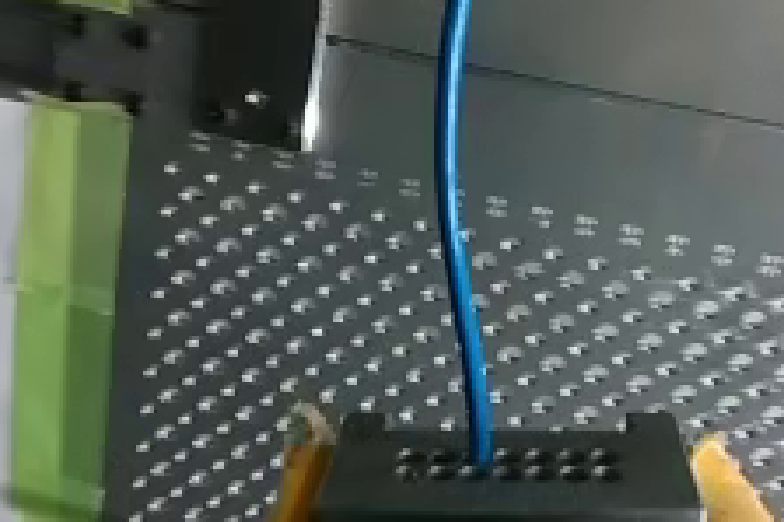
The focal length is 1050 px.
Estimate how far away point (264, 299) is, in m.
0.49
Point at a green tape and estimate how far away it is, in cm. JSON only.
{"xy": [68, 236], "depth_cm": 50.2}
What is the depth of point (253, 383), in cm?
50.5
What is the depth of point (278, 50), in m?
0.46
